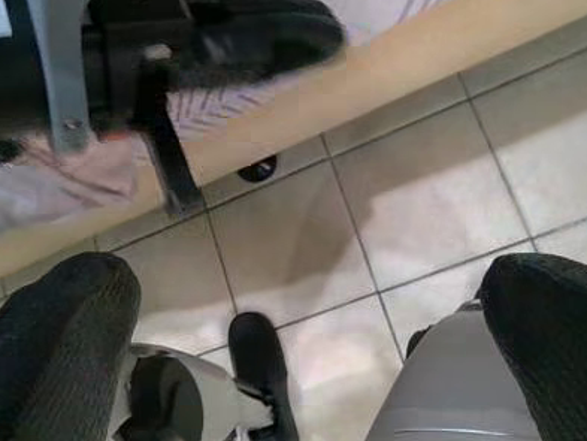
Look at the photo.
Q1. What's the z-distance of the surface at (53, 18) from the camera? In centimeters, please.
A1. 17.4 centimeters

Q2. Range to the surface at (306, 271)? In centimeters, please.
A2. 75.4 centimeters

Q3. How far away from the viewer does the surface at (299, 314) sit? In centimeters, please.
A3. 75.0 centimeters

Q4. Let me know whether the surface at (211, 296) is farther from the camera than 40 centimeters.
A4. Yep

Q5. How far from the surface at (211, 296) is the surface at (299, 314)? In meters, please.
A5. 0.122 meters

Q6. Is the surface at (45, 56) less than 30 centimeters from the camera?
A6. Yep

